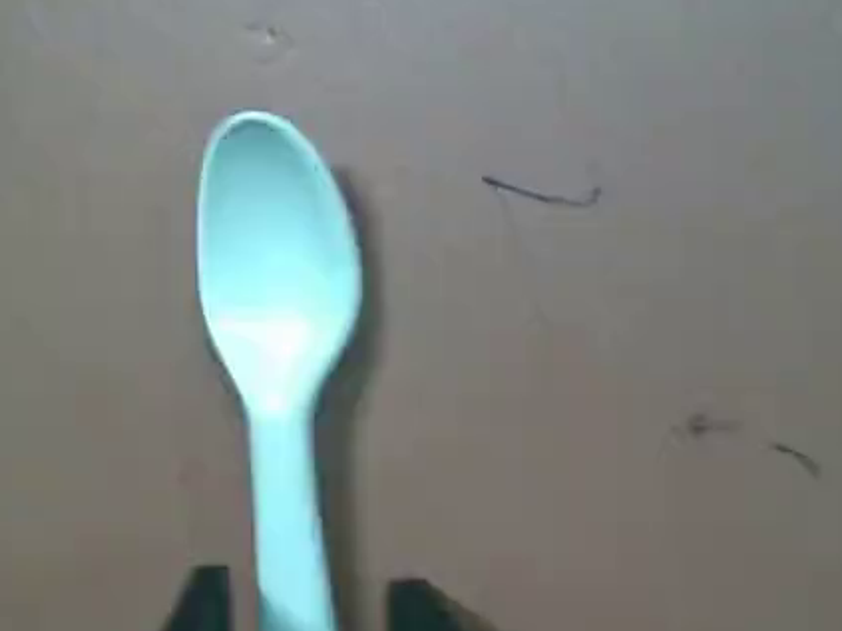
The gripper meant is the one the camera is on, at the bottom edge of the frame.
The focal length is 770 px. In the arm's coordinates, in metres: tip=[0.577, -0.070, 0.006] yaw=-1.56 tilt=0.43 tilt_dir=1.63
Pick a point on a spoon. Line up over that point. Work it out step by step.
Spoon: at (277, 283)
Where the gripper would land: (322, 603)
Error right in the image: about -0.008 m
Error up in the image: about 0.065 m
Image right, in the arm's axes = (cos(yaw), sin(yaw)) = (cos(-1.56), sin(-1.56)) = (0.011, -1.000)
Image up, in the arm's axes = (-sin(yaw), cos(yaw)) = (1.000, 0.011)
Move = error right * image right + error up * image up = -0.008 * (0.011, -1.000) + 0.065 * (1.000, 0.011) = (0.065, 0.009) m
Goal = tip + move = (0.577, -0.070) + (0.065, 0.009) = (0.642, -0.061) m
Distance to move = sqrt(0.065^2 + 0.009^2) = 0.066 m
Lined up to begin with (within 0.02 m)? 0.066 >= 0.02, so no
